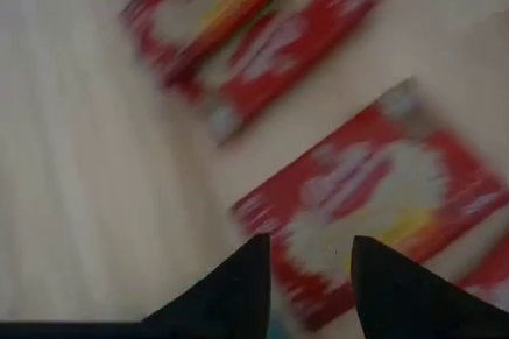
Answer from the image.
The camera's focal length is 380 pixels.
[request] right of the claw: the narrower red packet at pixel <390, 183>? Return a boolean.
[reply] True
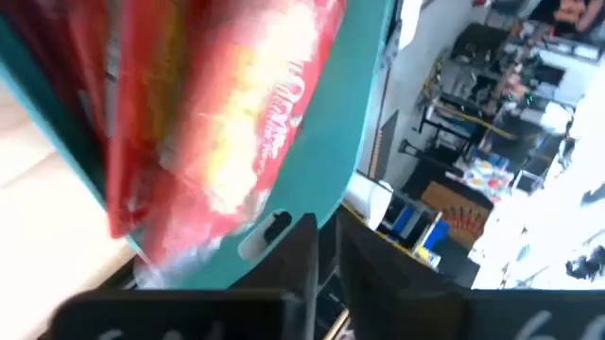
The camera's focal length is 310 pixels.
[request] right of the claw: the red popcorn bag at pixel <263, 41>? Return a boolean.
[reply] False
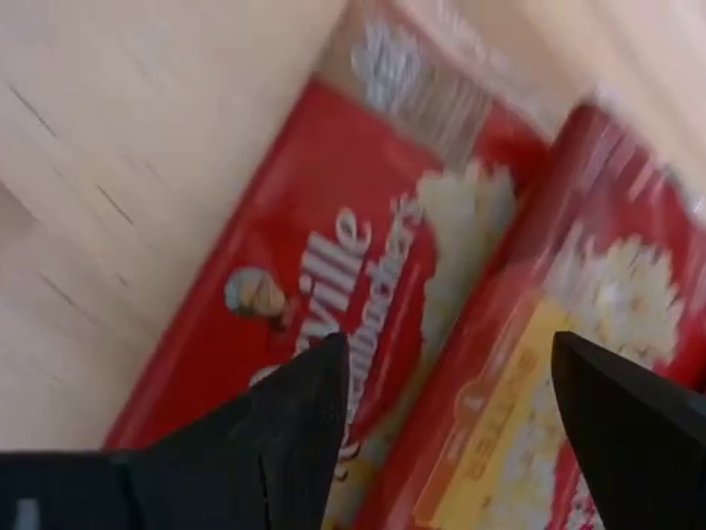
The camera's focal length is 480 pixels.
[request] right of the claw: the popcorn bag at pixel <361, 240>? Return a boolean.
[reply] False
